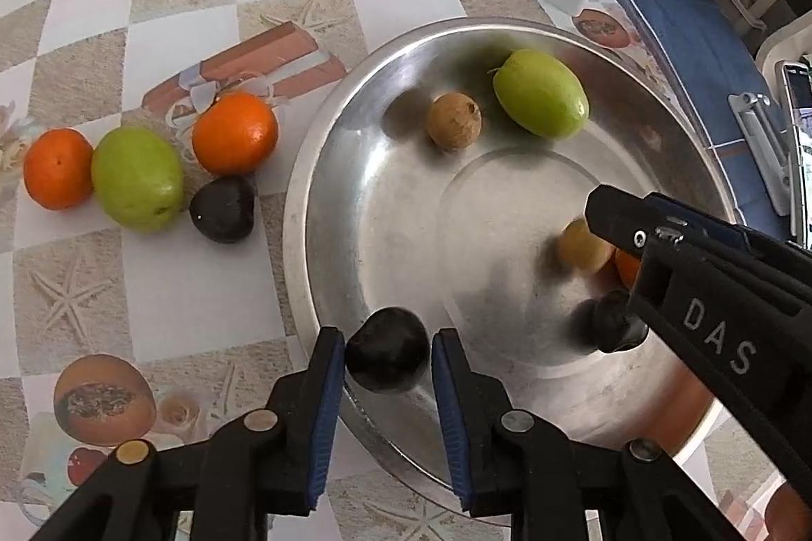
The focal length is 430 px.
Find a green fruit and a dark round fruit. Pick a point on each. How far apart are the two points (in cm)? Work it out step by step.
Green fruit: at (137, 177), depth ~ 14.1 cm
Dark round fruit: at (387, 350), depth ~ 11.5 cm
Gap in the image plane ~ 10.7 cm
Depth gap = 14.1 - 11.5 = 2.6 cm
Distance = sqrt(gap in the image plane**2 + depth gap**2) = sqrt(10.7**2 + 2.6**2) = 11.0 cm
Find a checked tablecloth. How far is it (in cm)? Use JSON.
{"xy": [28, 280], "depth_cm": 14.9}
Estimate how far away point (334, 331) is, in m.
0.114
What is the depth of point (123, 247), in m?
0.163
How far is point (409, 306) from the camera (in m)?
0.172
